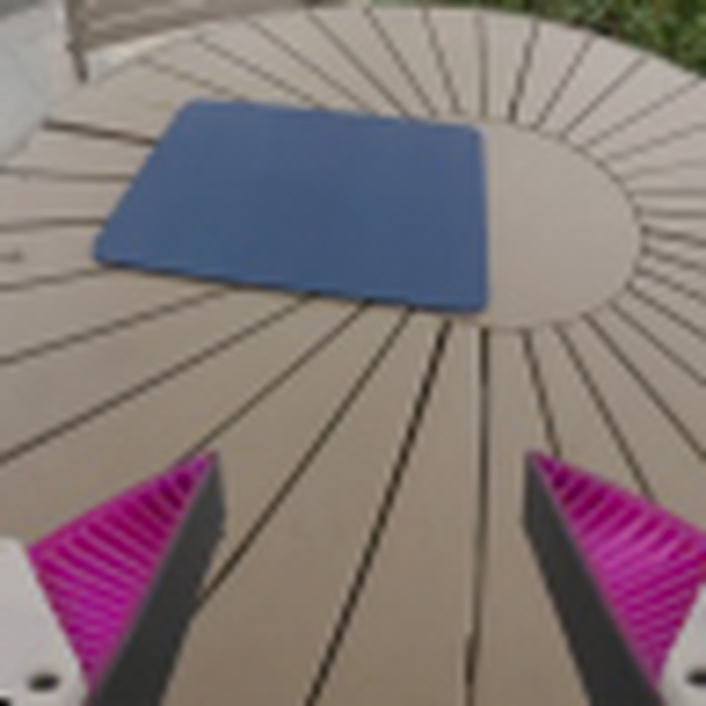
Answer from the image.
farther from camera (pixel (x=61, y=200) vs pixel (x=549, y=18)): pixel (x=549, y=18)
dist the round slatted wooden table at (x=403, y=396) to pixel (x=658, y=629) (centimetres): 25.6
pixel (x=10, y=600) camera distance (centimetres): 8.7
